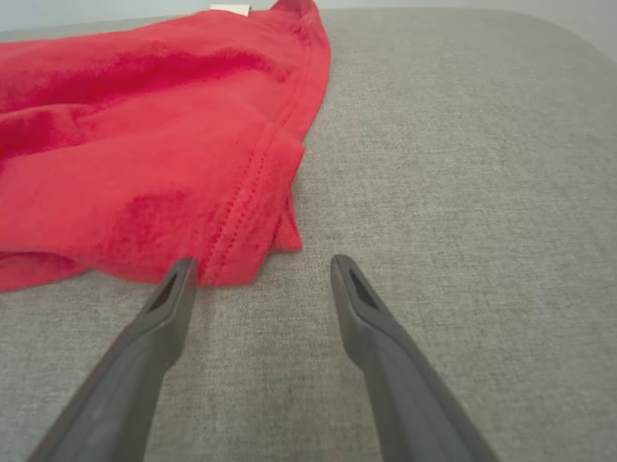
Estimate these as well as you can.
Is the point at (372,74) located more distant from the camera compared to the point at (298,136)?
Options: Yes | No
Yes
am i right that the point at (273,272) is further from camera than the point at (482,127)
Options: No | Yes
No
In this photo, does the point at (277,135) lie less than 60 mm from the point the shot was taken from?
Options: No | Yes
No
